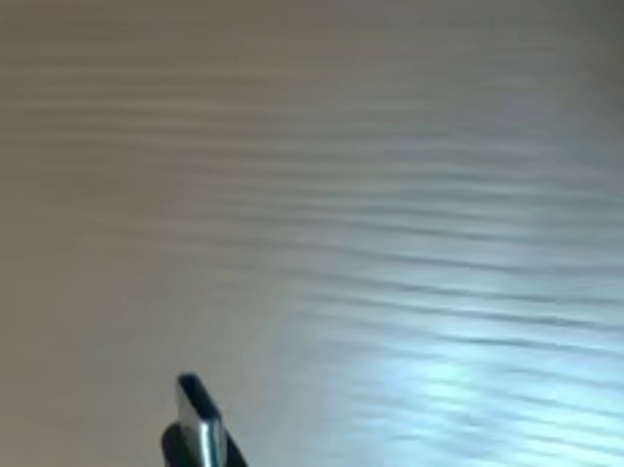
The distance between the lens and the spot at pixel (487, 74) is 16.3 cm.
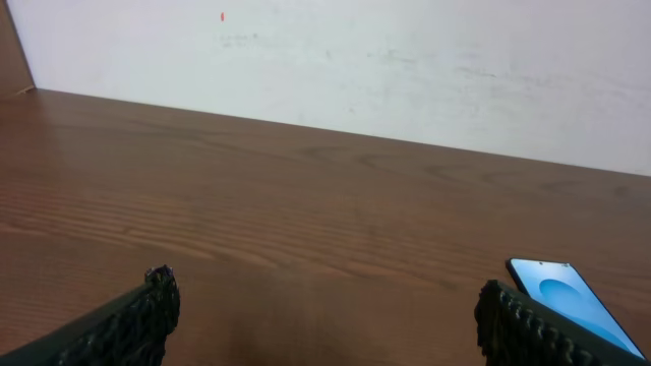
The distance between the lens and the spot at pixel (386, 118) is 59.8 cm.
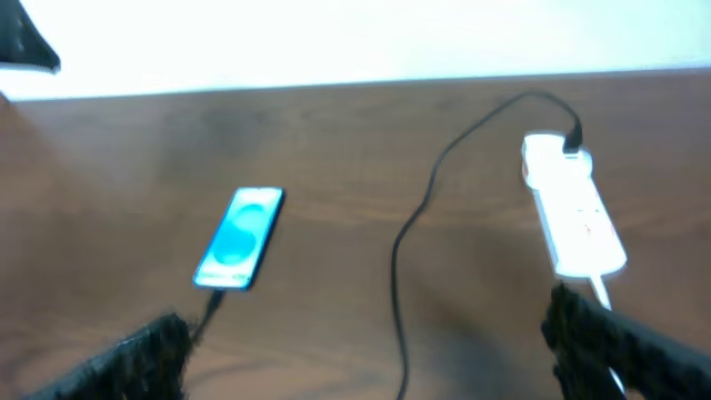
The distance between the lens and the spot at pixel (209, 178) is 56.1 cm.
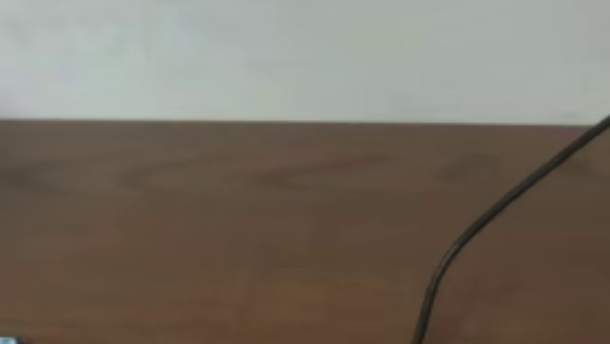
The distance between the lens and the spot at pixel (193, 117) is 64.5 cm.
